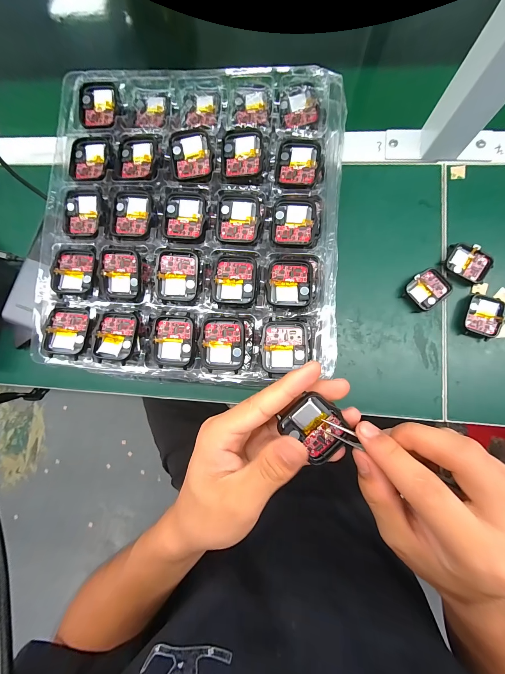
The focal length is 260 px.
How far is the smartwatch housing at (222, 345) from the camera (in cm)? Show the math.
Edge pixels: (224, 319), (224, 371)
True span ≈ 4.3 cm
Span in pixels = 371 − 319 = 52 px
Depth = focal length × true span / span in pixels = 260 × 4.3 / 52 = 21.5 cm
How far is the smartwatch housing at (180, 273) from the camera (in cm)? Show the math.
Edge pixels: (177, 252), (177, 301)
True span ≈ 4.3 cm
Span in pixels = 301 − 252 = 49 px
Depth = focal length × true span / span in pixels = 260 × 4.3 / 49 = 22.8 cm
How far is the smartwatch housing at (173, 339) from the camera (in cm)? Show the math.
Edge pixels: (173, 317), (173, 366)
True span ≈ 4.3 cm
Span in pixels = 366 − 317 = 49 px
Depth = focal length × true span / span in pixels = 260 × 4.3 / 49 = 22.8 cm
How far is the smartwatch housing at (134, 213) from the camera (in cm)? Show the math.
Edge pixels: (131, 193), (131, 238)
True span ≈ 4.1 cm
Span in pixels = 238 − 193 = 45 px
Depth = focal length × true span / span in pixels = 260 × 4.1 / 45 = 23.7 cm
